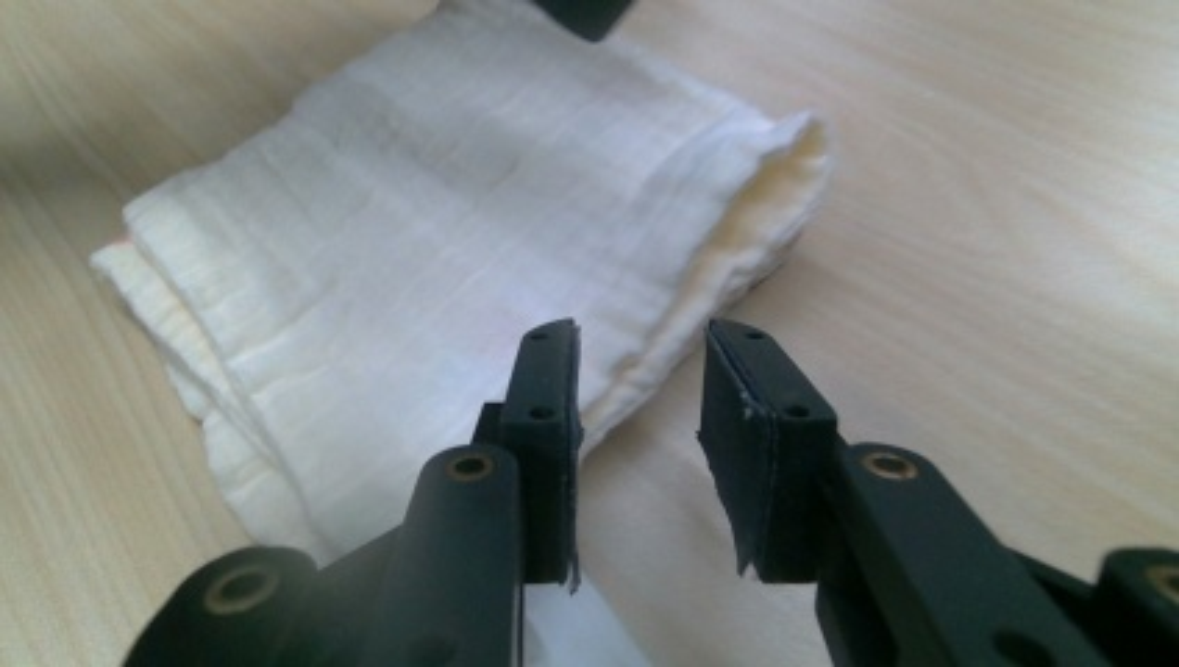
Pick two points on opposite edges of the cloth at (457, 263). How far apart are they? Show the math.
True span ≈ 15.1 cm
Edge pixels: (203, 426), (725, 92)
Span in the image = sqrt((725 - 203)^2 + (426 - 92)^2) = 620 px
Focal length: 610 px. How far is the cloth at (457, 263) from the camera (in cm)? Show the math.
Distance from the camera = focal length * true span / span in the image = 610 * 15.1 / 620 = 14.9 cm
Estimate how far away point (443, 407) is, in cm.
13.0
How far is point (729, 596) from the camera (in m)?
0.118
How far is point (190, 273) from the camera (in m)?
0.148
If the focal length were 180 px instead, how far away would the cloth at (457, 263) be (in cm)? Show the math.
Distance from the camera = focal length * true span / span in the image = 180 * 15.1 / 620 = 4.4 cm
